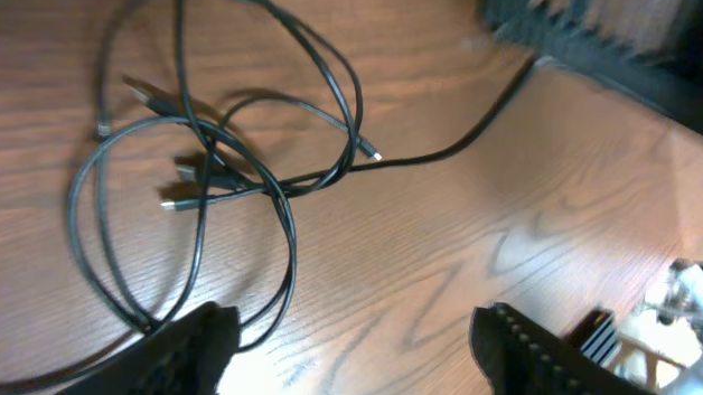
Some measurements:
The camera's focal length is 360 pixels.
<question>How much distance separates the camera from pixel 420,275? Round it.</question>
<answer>15 inches</answer>
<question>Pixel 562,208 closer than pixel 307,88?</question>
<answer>No</answer>
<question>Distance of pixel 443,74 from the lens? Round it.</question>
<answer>15 inches</answer>
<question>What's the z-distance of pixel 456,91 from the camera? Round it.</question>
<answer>15 inches</answer>
